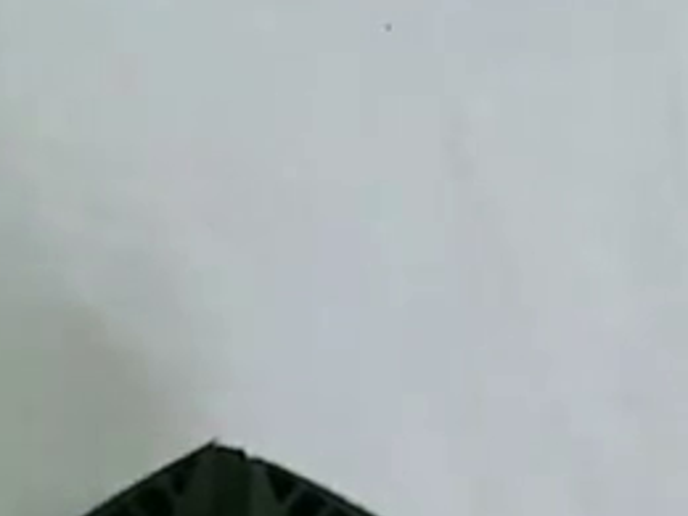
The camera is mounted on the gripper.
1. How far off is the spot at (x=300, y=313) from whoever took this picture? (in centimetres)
14.8
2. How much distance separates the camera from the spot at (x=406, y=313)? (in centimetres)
14.7
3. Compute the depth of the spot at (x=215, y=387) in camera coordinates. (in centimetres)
14.8
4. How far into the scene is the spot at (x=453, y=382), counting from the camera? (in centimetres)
14.6
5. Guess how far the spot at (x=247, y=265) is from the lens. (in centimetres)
14.8
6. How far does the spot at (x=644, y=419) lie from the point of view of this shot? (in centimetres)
14.5
